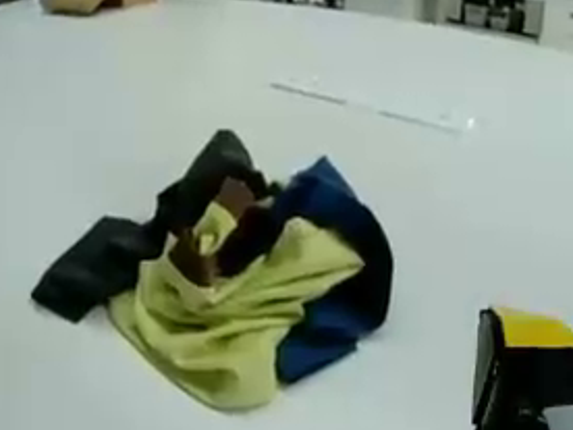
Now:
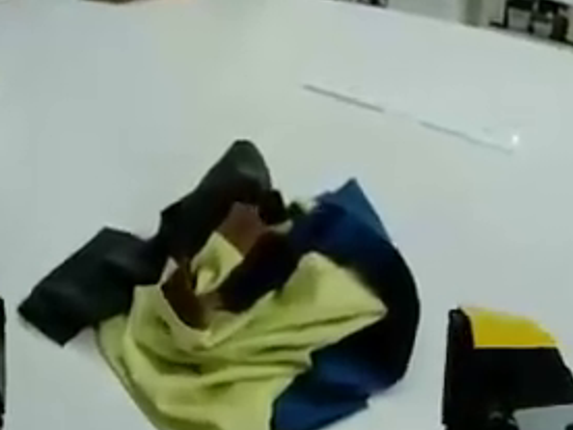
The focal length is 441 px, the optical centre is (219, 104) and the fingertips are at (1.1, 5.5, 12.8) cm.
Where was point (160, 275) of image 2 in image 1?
[162, 249]
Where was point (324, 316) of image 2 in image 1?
[311, 271]
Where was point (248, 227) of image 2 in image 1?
[238, 198]
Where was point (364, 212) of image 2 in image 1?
[338, 182]
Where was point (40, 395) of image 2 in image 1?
[58, 369]
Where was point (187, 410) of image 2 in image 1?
[200, 361]
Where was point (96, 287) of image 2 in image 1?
[102, 269]
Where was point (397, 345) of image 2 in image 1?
[377, 294]
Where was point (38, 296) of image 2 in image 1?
[48, 281]
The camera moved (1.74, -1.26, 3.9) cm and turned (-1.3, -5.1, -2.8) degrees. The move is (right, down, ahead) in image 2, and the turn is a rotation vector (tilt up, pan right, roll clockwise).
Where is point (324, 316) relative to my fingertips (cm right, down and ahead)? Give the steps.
Same point in image 1: (311, 271)
Lens distortion: too large to triangulate
Depth ~ 20.5 cm
Right of the camera ~ 5.5 cm
Down from the camera ~ 11.0 cm
From the fingertips = (right, down, depth) - fingertips = (5.5, 11.0, 20.5) - (1.1, 5.5, 12.8) = (4.4, 5.5, 7.7) cm
Between the fingers? no
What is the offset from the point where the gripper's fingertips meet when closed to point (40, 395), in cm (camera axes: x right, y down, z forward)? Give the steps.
Same point in image 1: (58, 369)
Lens distortion: too large to triangulate
Depth ~ 19.5 cm
Right of the camera ~ -10.1 cm
Down from the camera ~ 16.5 cm
From the fingertips = (right, down, depth) - fingertips = (-10.1, 16.5, 19.5) - (1.1, 5.5, 12.8) = (-11.2, 11.0, 6.7) cm
Between the fingers? no
